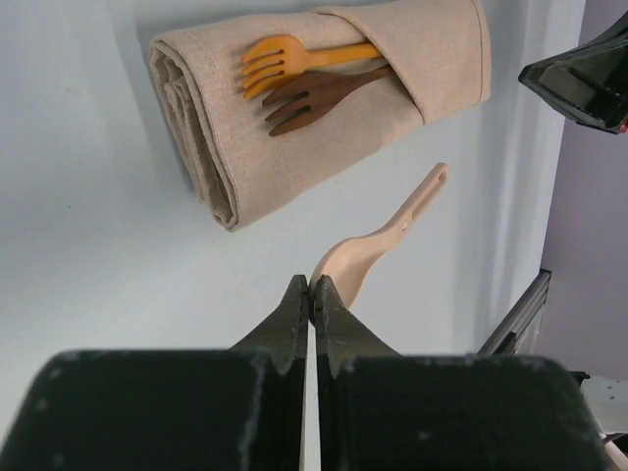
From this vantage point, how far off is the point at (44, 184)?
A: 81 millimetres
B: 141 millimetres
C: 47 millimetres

B

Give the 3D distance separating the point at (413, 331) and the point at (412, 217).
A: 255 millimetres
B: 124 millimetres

A

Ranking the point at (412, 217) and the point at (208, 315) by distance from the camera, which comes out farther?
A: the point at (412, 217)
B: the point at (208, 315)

B

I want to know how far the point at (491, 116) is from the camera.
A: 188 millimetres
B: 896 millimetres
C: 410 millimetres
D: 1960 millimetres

C

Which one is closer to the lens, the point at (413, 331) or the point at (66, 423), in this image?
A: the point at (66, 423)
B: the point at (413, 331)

A

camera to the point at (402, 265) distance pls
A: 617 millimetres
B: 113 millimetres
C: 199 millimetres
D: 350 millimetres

D

